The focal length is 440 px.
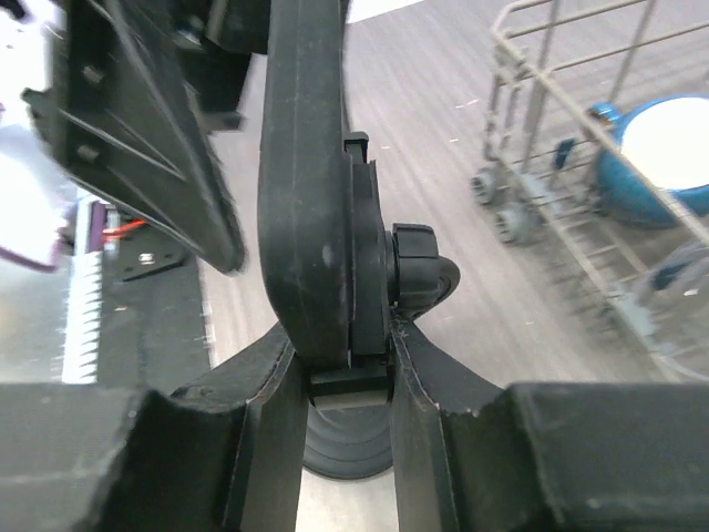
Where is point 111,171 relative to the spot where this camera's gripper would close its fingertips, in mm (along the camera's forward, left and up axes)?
(17, 92, 54)

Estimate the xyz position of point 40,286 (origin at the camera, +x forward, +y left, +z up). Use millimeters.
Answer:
(432, 318, -21)

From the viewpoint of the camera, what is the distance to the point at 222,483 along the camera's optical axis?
58 mm

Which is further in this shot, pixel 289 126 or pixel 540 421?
pixel 289 126

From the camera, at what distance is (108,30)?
14.3 cm

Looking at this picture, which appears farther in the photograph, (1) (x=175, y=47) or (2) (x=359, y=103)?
(2) (x=359, y=103)

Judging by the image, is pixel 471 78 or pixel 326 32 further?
pixel 471 78

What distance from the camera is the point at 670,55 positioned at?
480mm

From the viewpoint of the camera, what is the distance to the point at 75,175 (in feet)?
0.53

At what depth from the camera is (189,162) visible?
145 millimetres

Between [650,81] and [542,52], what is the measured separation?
210mm

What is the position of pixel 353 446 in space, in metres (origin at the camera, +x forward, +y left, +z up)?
(0.295, 0.002, -0.123)

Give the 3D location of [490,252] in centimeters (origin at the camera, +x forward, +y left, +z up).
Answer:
(37.8, -11.7, 1.2)

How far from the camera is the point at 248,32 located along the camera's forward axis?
19.6 centimetres

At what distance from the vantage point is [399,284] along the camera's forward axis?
5.31 inches

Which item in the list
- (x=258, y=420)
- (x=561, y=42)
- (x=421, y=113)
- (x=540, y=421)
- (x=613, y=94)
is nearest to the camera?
(x=540, y=421)

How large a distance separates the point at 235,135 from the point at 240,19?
1.144 feet

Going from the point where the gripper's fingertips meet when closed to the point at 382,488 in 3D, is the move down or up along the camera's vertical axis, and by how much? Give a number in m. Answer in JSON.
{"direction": "down", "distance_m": 0.132}

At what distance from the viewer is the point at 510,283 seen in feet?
1.18

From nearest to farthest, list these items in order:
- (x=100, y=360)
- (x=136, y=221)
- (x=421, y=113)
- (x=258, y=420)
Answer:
(x=258, y=420), (x=100, y=360), (x=136, y=221), (x=421, y=113)

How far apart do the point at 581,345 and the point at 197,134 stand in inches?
11.86

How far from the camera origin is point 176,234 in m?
0.16

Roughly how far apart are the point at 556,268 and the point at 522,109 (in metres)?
0.21

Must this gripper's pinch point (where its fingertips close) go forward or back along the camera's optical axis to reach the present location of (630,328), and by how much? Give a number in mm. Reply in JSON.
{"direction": "forward", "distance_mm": 93}

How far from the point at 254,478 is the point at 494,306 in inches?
12.29

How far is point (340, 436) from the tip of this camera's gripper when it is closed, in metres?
0.18

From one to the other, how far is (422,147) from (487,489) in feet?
1.46
